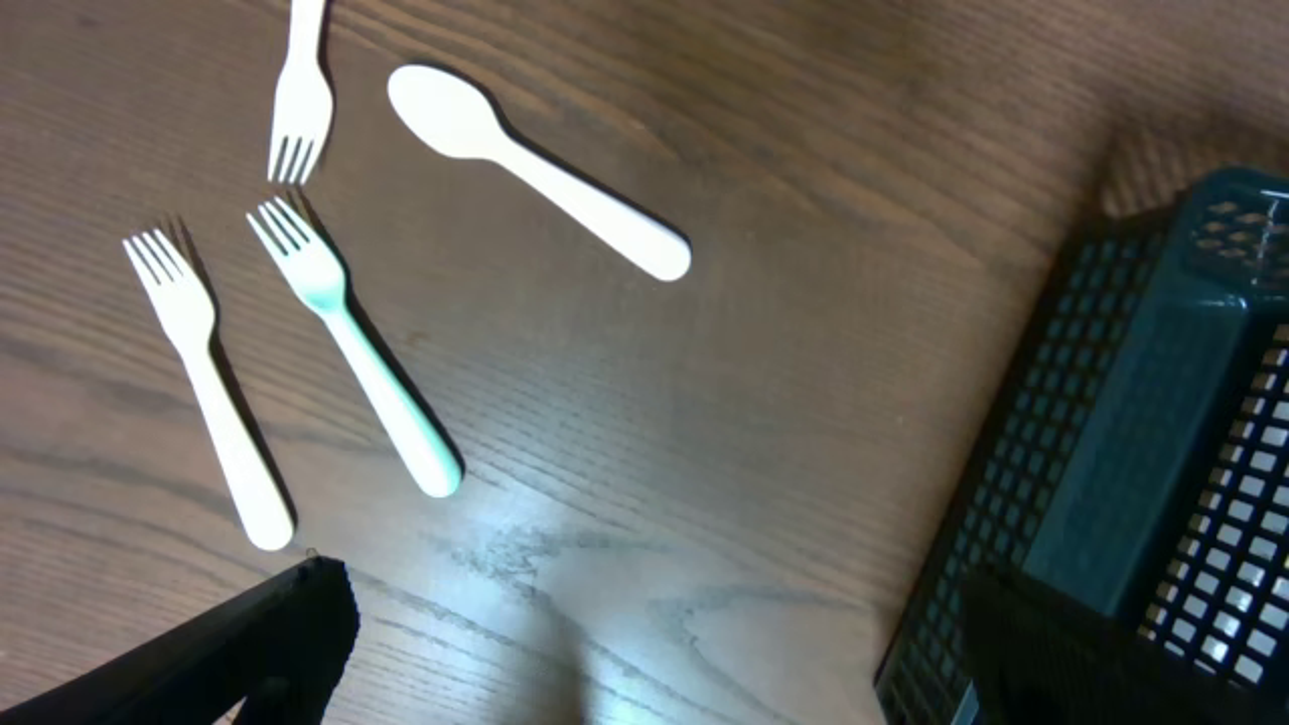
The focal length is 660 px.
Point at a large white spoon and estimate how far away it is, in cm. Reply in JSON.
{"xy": [446, 109], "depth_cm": 30.6}
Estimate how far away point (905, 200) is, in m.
0.32
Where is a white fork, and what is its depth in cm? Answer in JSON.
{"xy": [176, 291], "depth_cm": 31.2}
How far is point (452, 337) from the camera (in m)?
0.32
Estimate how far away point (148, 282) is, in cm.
31.2
